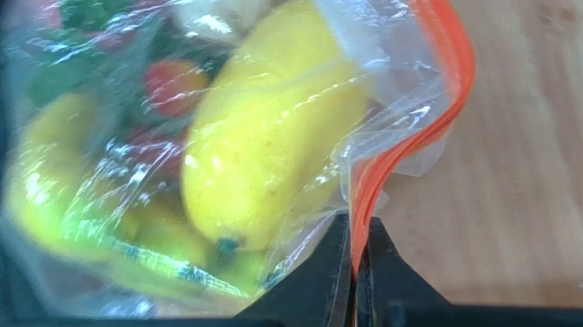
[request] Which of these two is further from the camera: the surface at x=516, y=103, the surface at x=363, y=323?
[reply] The surface at x=516, y=103
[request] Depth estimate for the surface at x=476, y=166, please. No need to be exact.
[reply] 27 cm
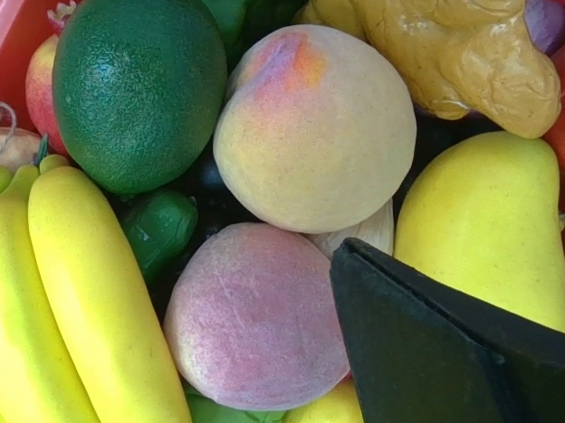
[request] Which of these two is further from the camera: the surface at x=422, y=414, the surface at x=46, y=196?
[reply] The surface at x=46, y=196
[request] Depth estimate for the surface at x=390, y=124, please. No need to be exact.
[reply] 21 cm
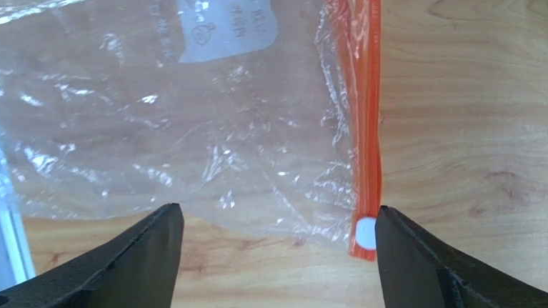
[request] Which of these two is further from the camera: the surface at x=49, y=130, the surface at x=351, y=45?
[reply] The surface at x=49, y=130
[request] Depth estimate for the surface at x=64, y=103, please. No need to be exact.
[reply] 27 cm
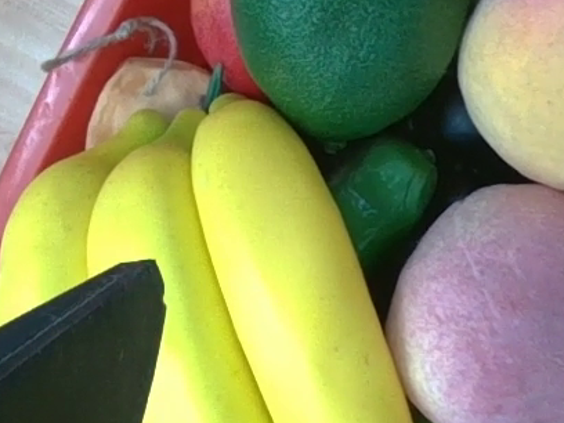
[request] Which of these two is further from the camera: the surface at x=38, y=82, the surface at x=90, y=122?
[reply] The surface at x=38, y=82
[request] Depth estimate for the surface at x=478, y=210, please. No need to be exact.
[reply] 24 cm
